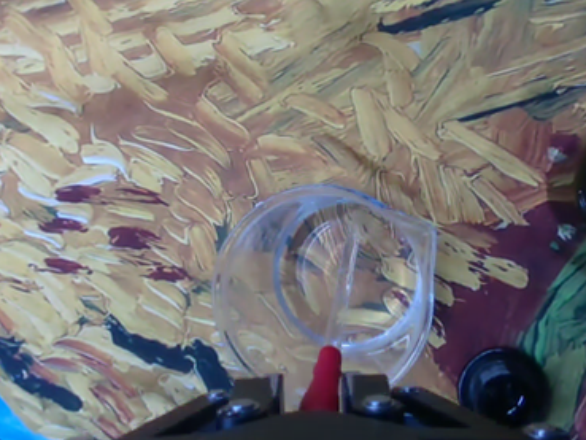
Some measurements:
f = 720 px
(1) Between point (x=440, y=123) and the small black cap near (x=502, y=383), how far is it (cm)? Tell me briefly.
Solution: 13.4 cm
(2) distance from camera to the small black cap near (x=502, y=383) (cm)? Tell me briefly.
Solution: Approximately 34.9 cm.
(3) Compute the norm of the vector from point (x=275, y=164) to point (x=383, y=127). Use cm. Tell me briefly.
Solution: Best guess: 6.1 cm.
